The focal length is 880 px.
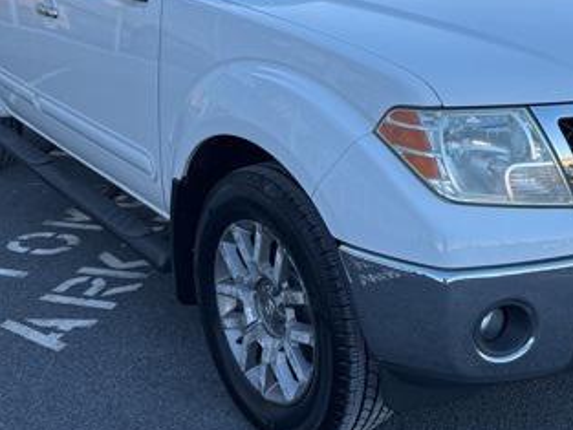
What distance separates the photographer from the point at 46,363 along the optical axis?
3.52 meters

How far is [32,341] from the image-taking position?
3691 millimetres

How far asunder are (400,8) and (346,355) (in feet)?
3.50

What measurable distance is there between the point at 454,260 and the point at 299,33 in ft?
2.74

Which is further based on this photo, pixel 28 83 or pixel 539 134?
pixel 28 83

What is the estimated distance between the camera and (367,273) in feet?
7.34

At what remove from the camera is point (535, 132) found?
7.09 feet

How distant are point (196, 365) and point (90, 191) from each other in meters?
1.12

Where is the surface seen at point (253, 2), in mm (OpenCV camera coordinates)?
(-107, -689, 2804)

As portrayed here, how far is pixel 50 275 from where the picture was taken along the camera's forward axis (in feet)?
14.2

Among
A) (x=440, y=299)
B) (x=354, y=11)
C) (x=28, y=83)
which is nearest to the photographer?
(x=440, y=299)

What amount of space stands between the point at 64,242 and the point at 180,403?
70.9 inches

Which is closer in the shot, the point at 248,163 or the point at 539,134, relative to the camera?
the point at 539,134

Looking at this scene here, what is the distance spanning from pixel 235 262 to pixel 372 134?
34.8 inches

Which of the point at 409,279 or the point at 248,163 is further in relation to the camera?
the point at 248,163

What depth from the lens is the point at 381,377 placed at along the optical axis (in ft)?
8.11

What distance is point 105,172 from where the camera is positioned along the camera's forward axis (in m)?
3.92

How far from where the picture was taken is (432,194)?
7.02 ft

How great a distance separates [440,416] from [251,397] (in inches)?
25.5

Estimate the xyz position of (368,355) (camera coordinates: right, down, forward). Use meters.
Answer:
(0.23, 0.39, 2.46)

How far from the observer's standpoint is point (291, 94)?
2451mm

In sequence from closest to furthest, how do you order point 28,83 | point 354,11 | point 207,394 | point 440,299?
point 440,299 → point 354,11 → point 207,394 → point 28,83

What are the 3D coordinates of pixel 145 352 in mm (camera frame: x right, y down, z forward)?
(-550, 534, 3561)
